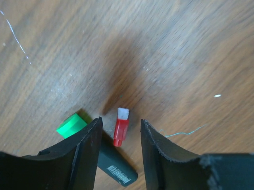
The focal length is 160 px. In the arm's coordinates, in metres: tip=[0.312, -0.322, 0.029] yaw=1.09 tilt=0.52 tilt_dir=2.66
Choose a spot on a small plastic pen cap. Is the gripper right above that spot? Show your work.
Small plastic pen cap: at (121, 127)
Spot straight below the gripper: (121, 118)
Gap right in the image ≈ 0.000 m
Gap up in the image ≈ -0.009 m
Image right, in the arm's axes = (cos(yaw), sin(yaw)) = (cos(1.09), sin(1.09)) = (0.462, 0.887)
Image up, in the arm's axes = (-sin(yaw), cos(yaw)) = (-0.887, 0.462)
Move = gap right * image right + gap up * image up = 0.000 * (0.462, 0.887) + (-0.009) * (-0.887, 0.462) = (0.008, -0.004) m
Target = tip + move = (0.312, -0.322) + (0.008, -0.004) = (0.320, -0.326) m
Distance to move = sqrt(0.008^2 + (-0.004)^2) = 0.009 m
Lined up (within 0.02 m)? 0.009 < 0.02, so yes
